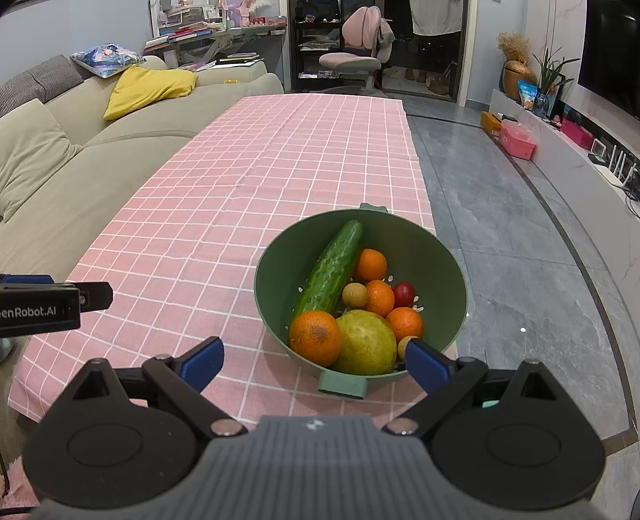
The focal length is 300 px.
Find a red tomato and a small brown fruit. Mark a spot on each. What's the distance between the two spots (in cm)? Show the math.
Red tomato: pixel (403, 294), depth ~ 32.1 cm
Small brown fruit: pixel (355, 295), depth ~ 28.5 cm
Gap in the image plane ~ 5.9 cm
Depth gap = 32.1 - 28.5 = 3.6 cm
Straight-line distance = sqrt(gap in the image plane**2 + depth gap**2) = sqrt(5.9**2 + 3.6**2) = 6.9 cm
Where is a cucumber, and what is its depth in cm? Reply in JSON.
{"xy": [330, 268], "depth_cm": 29.3}
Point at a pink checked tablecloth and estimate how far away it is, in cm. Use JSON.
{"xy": [240, 200], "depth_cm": 49.3}
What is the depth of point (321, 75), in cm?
233.9
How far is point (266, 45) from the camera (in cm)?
218.1
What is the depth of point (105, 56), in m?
0.925
